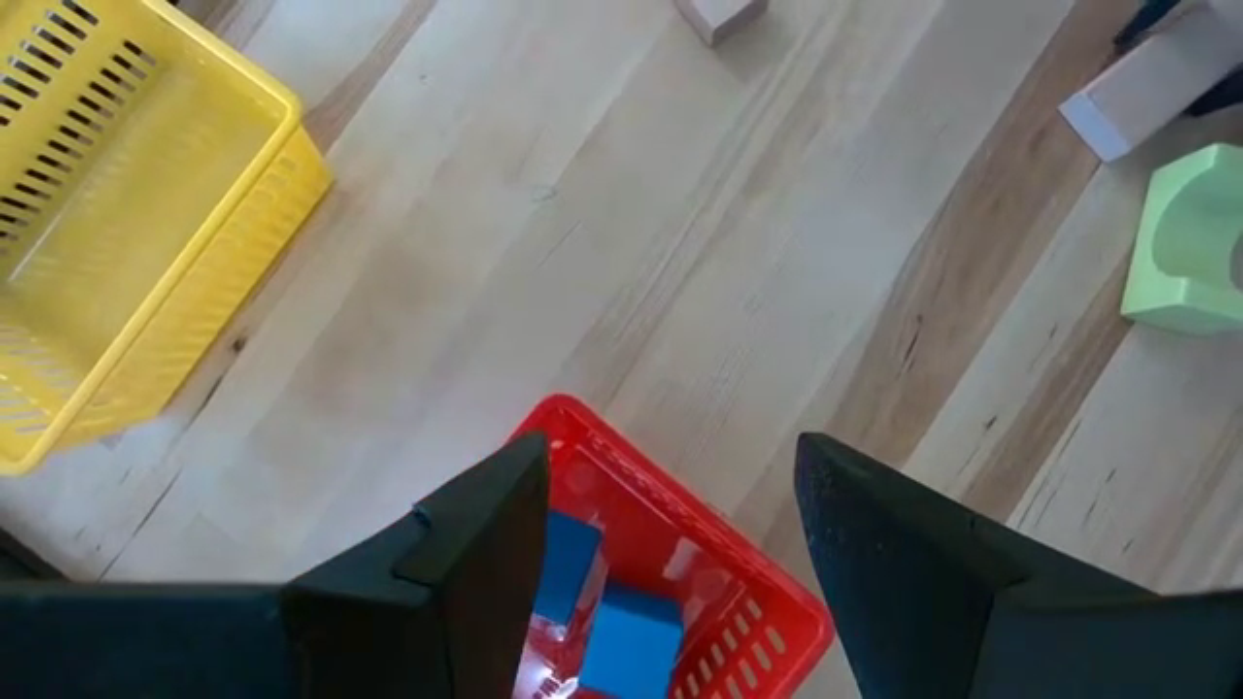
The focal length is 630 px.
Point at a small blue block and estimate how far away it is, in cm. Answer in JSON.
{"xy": [636, 630], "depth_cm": 21.5}
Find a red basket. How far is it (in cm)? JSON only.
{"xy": [758, 637], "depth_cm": 21.4}
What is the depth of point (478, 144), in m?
0.265
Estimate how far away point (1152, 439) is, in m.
0.249
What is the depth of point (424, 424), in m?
0.258
